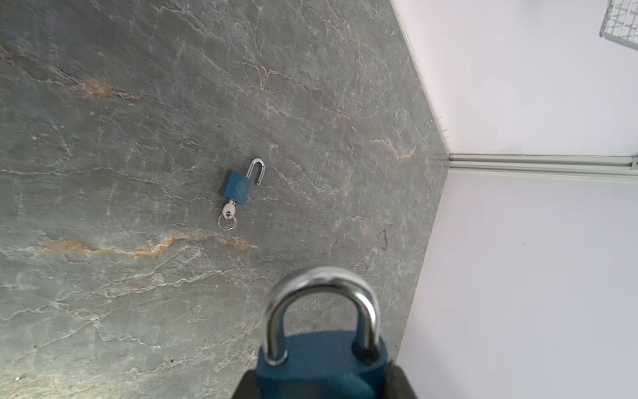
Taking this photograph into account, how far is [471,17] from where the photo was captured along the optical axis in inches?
19.91

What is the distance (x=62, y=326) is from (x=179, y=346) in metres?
0.092

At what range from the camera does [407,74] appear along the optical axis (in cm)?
55.9

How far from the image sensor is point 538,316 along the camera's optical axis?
0.608 meters

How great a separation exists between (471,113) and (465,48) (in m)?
0.168

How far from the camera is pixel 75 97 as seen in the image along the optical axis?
0.643 feet

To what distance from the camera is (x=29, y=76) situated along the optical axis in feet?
0.587

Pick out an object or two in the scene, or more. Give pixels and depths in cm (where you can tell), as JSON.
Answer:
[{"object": "steel shackle", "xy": [323, 305]}, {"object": "blue padlock", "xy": [320, 393], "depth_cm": 7.8}]

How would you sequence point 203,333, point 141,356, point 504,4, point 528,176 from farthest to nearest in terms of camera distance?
point 528,176 → point 504,4 → point 203,333 → point 141,356

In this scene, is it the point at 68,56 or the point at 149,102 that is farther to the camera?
the point at 149,102

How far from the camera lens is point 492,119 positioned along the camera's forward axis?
68.0 cm

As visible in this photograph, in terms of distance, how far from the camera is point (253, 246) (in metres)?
0.320

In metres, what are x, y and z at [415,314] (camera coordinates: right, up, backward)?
(0.227, -0.253, -0.702)

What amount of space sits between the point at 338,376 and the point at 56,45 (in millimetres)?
237

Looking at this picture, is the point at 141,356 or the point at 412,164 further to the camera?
the point at 412,164

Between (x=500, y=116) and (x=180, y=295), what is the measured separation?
696 mm

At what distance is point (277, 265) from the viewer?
35.0cm

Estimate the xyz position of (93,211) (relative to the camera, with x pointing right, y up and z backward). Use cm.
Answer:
(-15.5, -0.8, -20.8)
